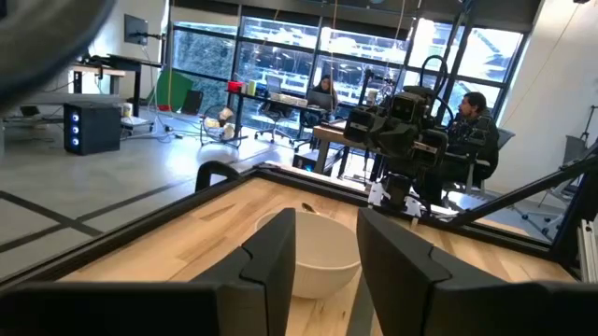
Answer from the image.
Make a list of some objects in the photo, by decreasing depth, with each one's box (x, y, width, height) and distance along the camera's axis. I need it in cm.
black office chair: [254, 102, 40, 43]; 480.0 cm
laptop: [266, 75, 16, 18]; 471.1 cm
red object: [228, 81, 15, 11]; 460.3 cm
black monitor: [124, 14, 25, 32]; 401.4 cm
black desk: [107, 54, 56, 63]; 364.4 cm
black office chair: [443, 129, 73, 81]; 321.5 cm
black computer tower: [64, 103, 57, 52]; 315.8 cm
white bowl: [256, 211, 105, 88]; 45.7 cm

